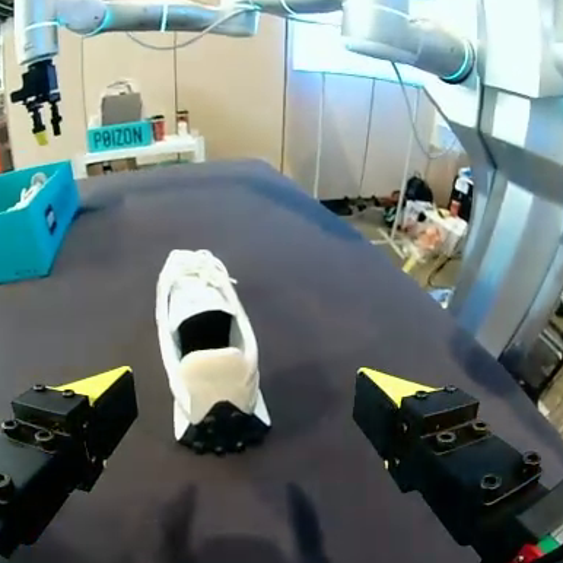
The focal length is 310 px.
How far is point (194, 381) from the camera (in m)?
0.214
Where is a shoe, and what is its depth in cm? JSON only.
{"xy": [222, 406], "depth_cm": 21.5}
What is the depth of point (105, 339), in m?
0.374
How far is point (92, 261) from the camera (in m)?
0.534
